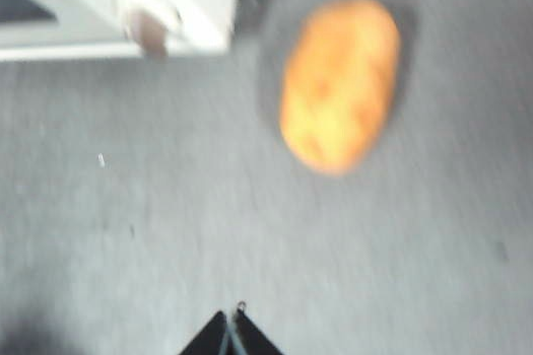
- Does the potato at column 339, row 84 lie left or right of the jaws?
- For the potato at column 339, row 84, it's right.
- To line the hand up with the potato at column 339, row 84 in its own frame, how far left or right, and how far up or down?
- Shift 2.4 in right and 2.2 in up.
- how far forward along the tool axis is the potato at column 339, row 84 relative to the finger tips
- 6.2 in in the pointing direction.
